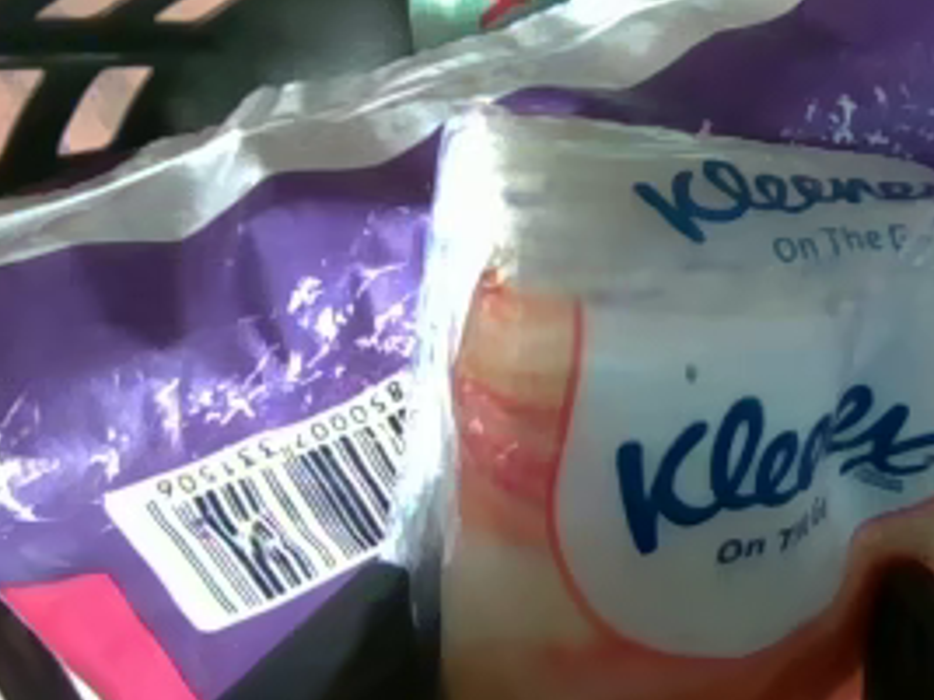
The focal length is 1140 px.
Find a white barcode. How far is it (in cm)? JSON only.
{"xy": [253, 523], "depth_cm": 10.3}
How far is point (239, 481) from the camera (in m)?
0.10
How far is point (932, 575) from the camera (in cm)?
8.8
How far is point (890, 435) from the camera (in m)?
0.08
